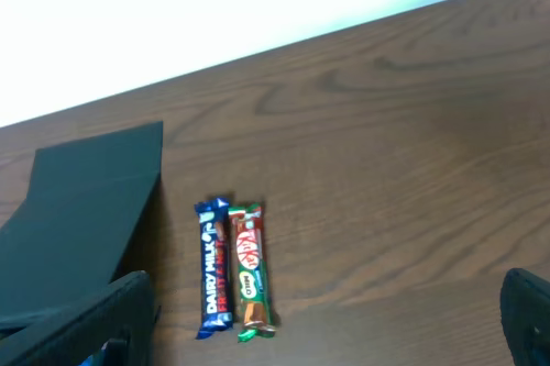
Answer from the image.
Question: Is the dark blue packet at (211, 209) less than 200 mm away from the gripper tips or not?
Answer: Nope

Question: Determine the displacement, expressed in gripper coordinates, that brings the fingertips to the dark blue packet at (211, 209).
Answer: 129 mm to the left, 143 mm down, 281 mm forward

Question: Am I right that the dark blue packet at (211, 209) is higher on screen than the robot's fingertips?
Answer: Yep

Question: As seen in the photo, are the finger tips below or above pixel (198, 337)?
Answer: Above

